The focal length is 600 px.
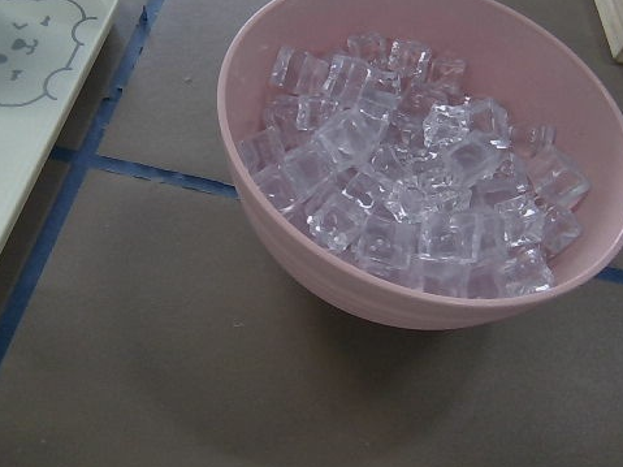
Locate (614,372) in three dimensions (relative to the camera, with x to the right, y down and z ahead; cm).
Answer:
(16.6, 7.6, 33.3)

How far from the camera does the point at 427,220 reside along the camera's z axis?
0.920 feet

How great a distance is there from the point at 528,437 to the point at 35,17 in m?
0.392

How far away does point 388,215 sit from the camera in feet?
0.934

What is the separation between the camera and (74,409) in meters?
0.275

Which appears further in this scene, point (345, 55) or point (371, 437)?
point (345, 55)

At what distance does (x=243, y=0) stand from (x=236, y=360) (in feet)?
0.907

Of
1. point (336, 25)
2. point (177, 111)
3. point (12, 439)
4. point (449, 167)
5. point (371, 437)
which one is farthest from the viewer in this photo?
point (177, 111)

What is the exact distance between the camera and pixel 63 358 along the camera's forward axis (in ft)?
0.940

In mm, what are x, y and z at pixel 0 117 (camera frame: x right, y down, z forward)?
(-181, -68, 351)

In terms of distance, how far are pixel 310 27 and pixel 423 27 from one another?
6.8 cm

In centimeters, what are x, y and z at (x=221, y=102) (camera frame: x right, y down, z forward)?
(-3.9, -5.7, 26.1)

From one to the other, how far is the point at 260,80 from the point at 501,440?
21.9 cm

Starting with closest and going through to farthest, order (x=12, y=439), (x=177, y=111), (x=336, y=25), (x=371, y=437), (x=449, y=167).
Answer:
(x=12, y=439) < (x=371, y=437) < (x=449, y=167) < (x=336, y=25) < (x=177, y=111)

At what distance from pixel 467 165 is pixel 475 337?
0.093 m

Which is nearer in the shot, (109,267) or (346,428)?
(346,428)

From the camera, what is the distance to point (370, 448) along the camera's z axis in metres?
0.289

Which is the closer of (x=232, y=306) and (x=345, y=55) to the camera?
(x=232, y=306)

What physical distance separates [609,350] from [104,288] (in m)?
0.277

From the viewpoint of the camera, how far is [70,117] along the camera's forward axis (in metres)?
0.362

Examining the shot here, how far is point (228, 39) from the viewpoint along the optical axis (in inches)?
16.54

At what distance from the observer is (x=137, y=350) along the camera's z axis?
294 mm

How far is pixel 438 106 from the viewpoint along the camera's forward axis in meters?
0.330
